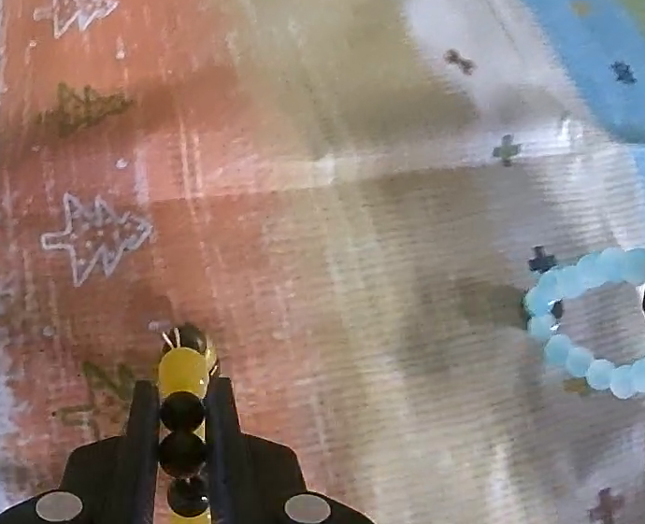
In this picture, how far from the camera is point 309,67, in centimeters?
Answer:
26.4 centimeters
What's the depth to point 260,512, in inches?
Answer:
3.1 inches
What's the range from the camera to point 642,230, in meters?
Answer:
0.277 meters
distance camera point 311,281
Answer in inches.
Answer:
8.8 inches
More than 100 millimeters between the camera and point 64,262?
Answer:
yes
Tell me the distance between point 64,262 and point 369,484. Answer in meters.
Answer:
0.140 meters
